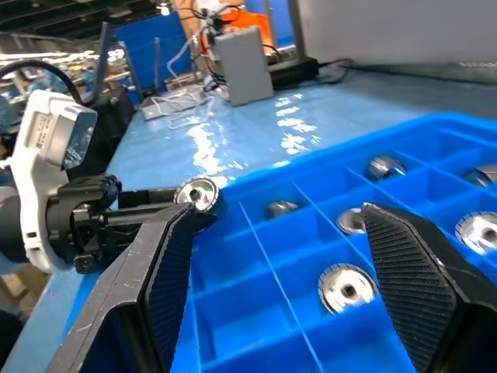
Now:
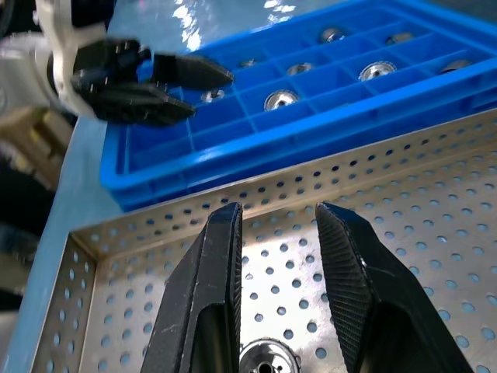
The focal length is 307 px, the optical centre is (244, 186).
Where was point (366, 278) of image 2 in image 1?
on the gripper
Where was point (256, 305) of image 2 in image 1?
out of view
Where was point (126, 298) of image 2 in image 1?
out of view
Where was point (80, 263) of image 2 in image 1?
out of view
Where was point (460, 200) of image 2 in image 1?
out of view
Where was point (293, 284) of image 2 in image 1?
out of view
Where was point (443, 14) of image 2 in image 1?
out of view
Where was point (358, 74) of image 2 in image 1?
[455, 233]
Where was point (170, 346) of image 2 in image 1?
on the gripper
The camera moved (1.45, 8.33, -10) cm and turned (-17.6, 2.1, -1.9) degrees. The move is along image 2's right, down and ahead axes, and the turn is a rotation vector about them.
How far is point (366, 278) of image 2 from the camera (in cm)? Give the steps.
Match in image 1: it moves with the camera, so can't triangulate
Depth ≈ 6.3 cm
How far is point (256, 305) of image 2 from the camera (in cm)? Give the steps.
Match in image 1: out of view, so can't triangulate
Depth ≈ 19.6 cm
